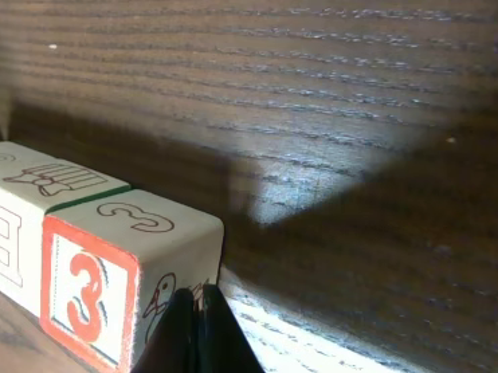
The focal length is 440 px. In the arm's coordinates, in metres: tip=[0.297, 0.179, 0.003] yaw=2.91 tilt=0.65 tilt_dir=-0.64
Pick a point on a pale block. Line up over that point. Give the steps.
Pale block: at (132, 244)
Going straight down, the gripper lands at: (227, 294)
Gap right in the image ~ -0.006 m
Gap up in the image ~ 0.021 m
Image right, in the arm's axes = (cos(yaw), sin(yaw)) = (cos(2.91), sin(2.91)) = (-0.973, 0.230)
Image up, in the arm's axes = (-sin(yaw), cos(yaw)) = (-0.230, -0.973)
Move = gap right * image right + gap up * image up = -0.006 * (-0.973, 0.230) + 0.021 * (-0.230, -0.973) = (0.001, -0.022) m
New position = tip + move = (0.297, 0.179) + (0.001, -0.022) = (0.298, 0.157) m
Distance to move = sqrt(0.001**2 + (-0.022)**2) = 0.022 m
Lined up to begin with (within 0.02 m)? 0.022 >= 0.02, so no
